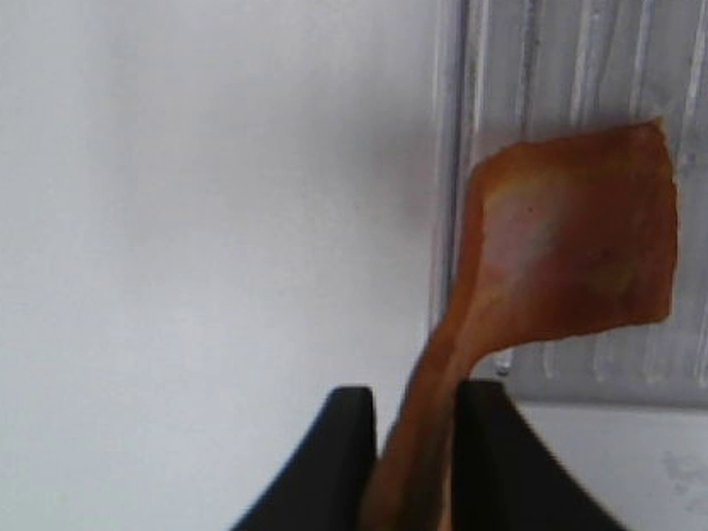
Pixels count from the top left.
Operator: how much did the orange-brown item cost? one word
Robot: Unknown
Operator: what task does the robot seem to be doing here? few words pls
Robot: Handling a floppy, cloth-like piece
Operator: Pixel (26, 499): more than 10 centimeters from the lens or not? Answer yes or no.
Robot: yes
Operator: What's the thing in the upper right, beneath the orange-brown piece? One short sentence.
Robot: It's a clear or greyish ribbed surface, like a tray or rack.
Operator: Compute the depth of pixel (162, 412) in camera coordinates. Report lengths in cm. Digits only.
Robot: 19.5
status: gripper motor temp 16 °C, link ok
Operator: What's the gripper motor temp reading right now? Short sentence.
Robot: The gripper motor temp is 16 °C.
